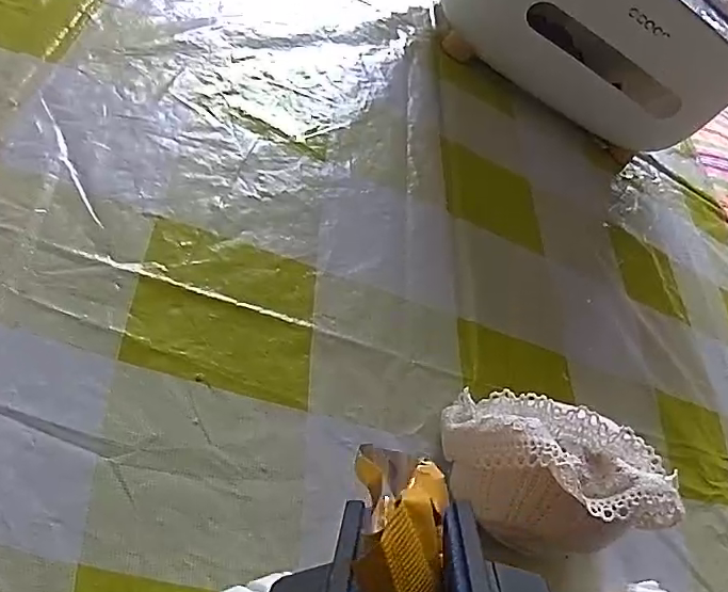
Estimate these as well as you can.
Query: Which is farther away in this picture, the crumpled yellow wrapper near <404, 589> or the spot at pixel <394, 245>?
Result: the spot at pixel <394, 245>
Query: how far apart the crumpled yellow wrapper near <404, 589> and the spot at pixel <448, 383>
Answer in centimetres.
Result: 12.3 cm
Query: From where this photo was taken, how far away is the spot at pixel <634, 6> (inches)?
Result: 12.4 in
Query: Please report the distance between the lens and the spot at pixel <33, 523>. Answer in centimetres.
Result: 13.3 cm
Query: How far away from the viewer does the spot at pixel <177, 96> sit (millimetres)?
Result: 240 mm
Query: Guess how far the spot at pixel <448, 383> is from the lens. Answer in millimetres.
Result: 223 mm
